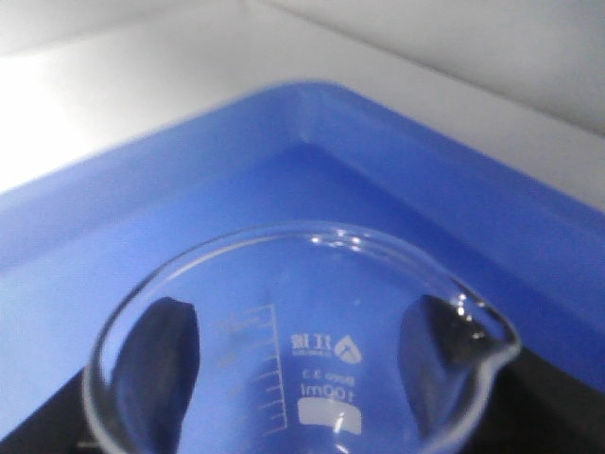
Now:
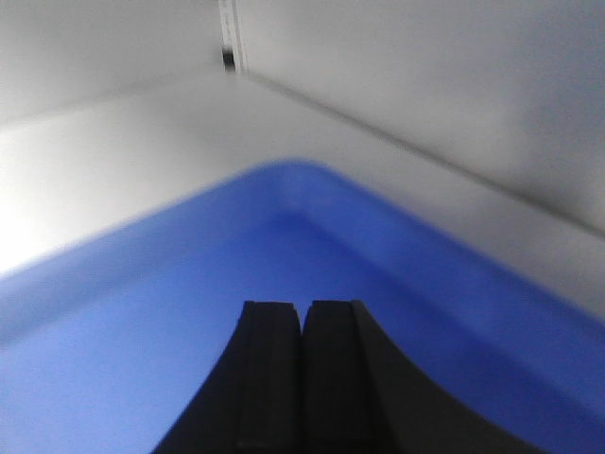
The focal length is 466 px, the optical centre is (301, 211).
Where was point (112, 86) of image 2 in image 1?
[111, 15]
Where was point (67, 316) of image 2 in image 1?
[53, 250]
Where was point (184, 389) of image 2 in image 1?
hidden
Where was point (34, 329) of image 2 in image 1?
[16, 264]
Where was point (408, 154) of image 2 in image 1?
[438, 79]
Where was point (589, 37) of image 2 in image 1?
out of view
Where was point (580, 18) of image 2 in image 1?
out of view
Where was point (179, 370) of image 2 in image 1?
hidden
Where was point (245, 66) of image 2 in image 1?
out of view
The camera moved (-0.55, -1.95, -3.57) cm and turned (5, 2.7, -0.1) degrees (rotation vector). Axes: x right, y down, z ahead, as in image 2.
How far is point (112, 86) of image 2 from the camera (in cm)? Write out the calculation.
In image 1: (111, 15)
Lens distortion: small
Without the rotation = (111, 15) rotated by (-5, -2.7, 0.1) degrees = (92, 58)
Disparity in y = 58 - 86 = -28 px
Pixels from centre = 58 - 211 = -153 px
Depth = (focal length × move down - pixels from centre × move ahead) / disparity = (466 × (-1.95) - (-153) × (-3.57)) / (-28) = (-908.7 - 546.21) / (-28) = -1454.91 / (-28) = 52.0 cm
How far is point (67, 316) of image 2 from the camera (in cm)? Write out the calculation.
In image 1: (53, 250)
Lens distortion: small
Without the rotation = (53, 250) rotated by (-5, -2.7, 0.1) degrees = (21, 293)
Disparity in x = 21 - 67 = -46 px
Pixels from centre = 21 - 301 = -280 px
Depth = (focal length × move right - pixels from centre × move ahead) / disparity = (466 × (-0.55) - (-280) × (-3.57)) / (-46) = (-256.3 - 999.6) / (-46) = -1255.9 / (-46) = 27.3 cm
